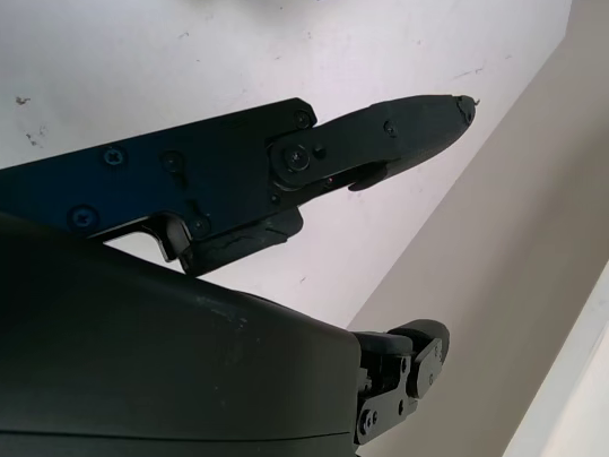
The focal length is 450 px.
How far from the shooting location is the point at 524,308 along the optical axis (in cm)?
76.3

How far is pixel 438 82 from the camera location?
56.9cm

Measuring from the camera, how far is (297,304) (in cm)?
58.2

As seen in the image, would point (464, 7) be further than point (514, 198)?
No

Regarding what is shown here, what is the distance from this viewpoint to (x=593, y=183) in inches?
31.83

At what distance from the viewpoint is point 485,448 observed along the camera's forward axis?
70.3cm

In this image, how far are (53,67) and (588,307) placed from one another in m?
0.699

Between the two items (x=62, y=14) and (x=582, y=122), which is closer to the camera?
(x=62, y=14)

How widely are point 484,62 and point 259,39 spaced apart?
0.456 meters

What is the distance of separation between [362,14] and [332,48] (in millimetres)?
43

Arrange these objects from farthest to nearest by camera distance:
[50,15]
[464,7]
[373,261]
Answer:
[373,261]
[464,7]
[50,15]

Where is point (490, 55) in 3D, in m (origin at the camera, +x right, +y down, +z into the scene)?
(0.282, -0.261, 0.650)

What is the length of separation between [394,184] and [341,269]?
144 millimetres

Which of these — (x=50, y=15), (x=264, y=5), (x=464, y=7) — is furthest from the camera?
(x=464, y=7)

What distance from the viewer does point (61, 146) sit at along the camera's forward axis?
25.9 cm

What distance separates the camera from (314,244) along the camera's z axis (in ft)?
1.776

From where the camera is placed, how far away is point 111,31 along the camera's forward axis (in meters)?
0.246

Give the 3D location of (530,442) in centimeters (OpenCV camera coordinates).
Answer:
(36.1, 34.3, 69.1)

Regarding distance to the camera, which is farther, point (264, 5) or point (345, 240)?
point (345, 240)

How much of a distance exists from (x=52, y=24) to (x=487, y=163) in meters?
0.805

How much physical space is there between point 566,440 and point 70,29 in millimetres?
826

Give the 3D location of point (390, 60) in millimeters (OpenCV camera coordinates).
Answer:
(90, -177, 459)

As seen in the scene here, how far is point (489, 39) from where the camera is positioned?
615 mm
